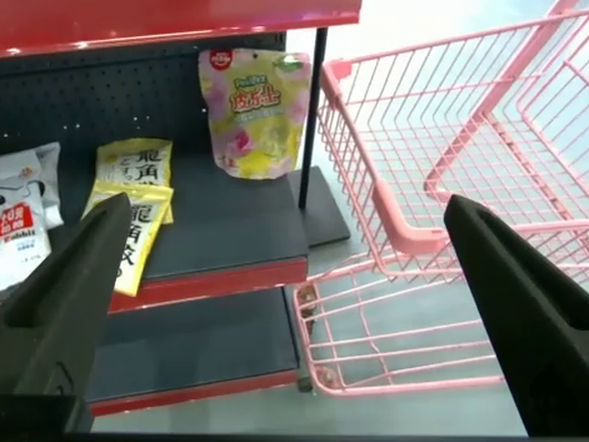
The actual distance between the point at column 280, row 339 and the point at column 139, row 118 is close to 22 inches.
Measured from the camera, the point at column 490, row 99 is 29 inches away.
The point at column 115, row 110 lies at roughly 26 inches from the camera.
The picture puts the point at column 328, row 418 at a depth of 37 inches.
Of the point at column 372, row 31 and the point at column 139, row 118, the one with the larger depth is the point at column 372, row 31.
